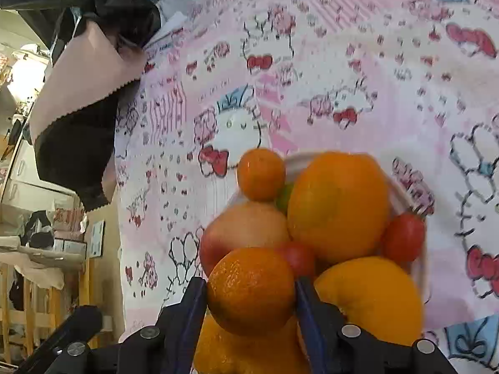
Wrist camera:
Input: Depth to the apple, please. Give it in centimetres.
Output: about 17.9 cm
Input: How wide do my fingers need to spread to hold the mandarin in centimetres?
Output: about 4.0 cm
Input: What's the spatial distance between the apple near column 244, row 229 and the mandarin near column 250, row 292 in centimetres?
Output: about 7.5 cm
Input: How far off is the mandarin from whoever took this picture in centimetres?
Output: about 10.8 cm
